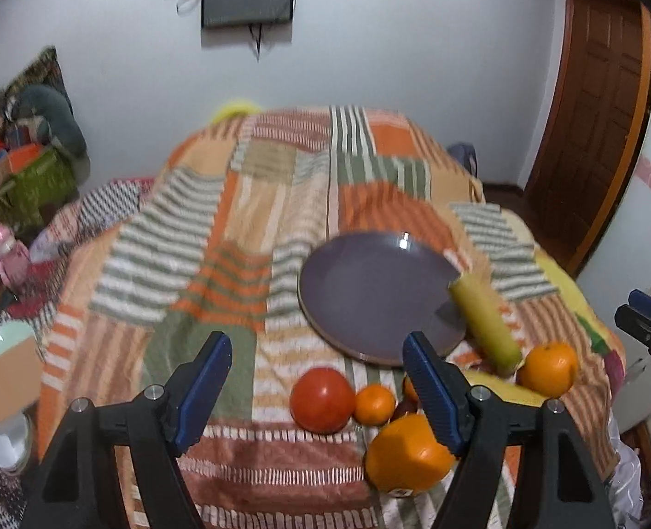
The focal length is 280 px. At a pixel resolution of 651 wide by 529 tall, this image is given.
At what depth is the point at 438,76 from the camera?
121.0 cm

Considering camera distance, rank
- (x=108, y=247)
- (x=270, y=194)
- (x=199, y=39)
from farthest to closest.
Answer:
1. (x=199, y=39)
2. (x=270, y=194)
3. (x=108, y=247)

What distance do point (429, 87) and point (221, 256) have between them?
1.508 metres

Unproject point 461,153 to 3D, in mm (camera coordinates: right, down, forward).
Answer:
(751, -611, 1350)

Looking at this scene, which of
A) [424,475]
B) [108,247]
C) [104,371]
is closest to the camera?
[424,475]

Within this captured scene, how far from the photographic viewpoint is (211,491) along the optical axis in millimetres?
138

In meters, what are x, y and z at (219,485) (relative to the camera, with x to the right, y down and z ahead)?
(-0.072, 0.154, 0.142)

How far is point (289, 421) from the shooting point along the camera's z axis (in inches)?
7.41

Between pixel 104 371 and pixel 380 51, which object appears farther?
pixel 380 51

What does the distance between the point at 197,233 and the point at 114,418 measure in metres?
0.335

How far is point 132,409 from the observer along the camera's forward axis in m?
0.061

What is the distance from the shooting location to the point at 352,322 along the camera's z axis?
26.7cm

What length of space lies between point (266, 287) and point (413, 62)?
145.0 cm

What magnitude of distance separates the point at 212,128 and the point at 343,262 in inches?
17.18

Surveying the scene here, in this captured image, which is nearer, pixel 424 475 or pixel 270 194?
pixel 424 475

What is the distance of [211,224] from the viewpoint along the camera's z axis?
1.244 feet

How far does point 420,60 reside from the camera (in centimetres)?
113.2

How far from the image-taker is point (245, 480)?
14.7 centimetres

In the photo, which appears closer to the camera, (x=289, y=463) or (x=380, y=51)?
(x=289, y=463)

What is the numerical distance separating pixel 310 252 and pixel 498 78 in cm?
183.7

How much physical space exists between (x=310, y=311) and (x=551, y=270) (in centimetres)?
42.5

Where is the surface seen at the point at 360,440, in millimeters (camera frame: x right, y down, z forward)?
(27, 132, 181)

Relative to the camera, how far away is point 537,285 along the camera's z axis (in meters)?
0.331
